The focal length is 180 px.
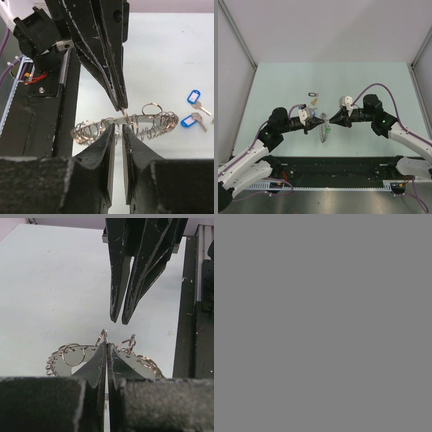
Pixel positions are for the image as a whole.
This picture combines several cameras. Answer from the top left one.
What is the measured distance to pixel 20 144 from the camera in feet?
1.281

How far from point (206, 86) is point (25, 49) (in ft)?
1.487

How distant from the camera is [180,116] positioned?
0.406 m

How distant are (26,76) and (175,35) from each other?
0.465 meters

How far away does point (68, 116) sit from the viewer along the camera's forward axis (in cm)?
43.0

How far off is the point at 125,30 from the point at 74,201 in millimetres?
179

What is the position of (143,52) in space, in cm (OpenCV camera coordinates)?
(10.9, -16.3, 51.4)

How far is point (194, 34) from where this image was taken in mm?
546

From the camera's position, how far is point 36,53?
1.303 ft

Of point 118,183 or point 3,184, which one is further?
point 118,183

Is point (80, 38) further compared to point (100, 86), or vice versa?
point (100, 86)

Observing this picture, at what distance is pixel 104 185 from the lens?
8.4cm

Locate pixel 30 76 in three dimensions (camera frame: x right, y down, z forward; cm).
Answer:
(-20.4, -8.1, 47.8)

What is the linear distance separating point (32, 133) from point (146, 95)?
28.3 cm

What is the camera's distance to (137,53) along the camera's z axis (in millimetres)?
513

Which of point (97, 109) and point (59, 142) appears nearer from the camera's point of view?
point (59, 142)

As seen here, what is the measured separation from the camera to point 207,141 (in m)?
0.372
